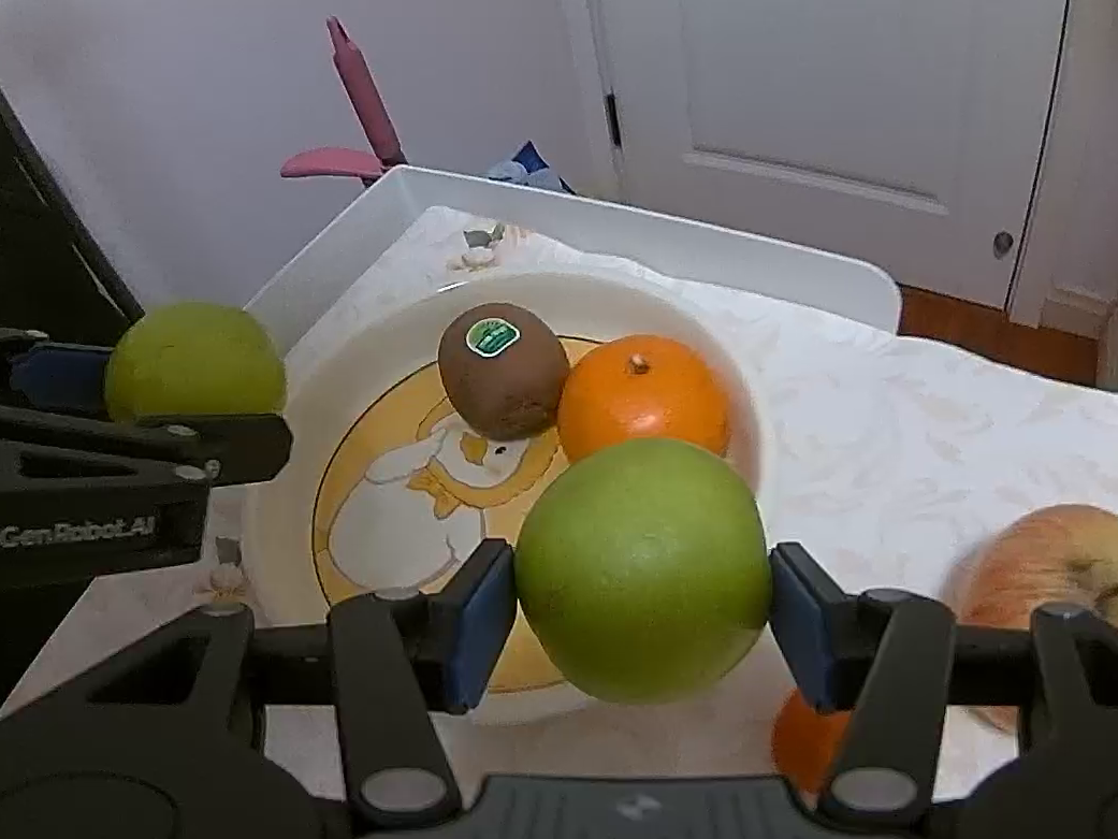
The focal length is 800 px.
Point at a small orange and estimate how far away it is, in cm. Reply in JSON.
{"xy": [639, 384], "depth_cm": 26.8}
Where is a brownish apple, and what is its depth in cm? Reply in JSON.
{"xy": [1075, 553], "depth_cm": 19.6}
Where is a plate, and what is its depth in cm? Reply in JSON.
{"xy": [389, 490], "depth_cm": 30.9}
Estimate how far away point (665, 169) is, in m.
1.484
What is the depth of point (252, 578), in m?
0.252
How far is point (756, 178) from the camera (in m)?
1.398
